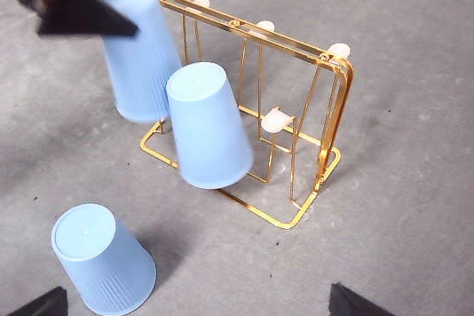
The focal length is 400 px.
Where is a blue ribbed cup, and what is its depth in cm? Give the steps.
Pixel: (110, 268)
Edges: (70, 278), (135, 239)
Apparent size = sqrt((135 - 70)^2 + (278 - 239)^2) = 76 px
True size: about 6.6 cm
Depth = focal length * true size / apparent size = 400 * 6.6 / 76 = 34.7 cm
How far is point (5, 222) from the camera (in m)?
0.49
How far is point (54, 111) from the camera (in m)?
0.58
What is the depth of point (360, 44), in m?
0.59
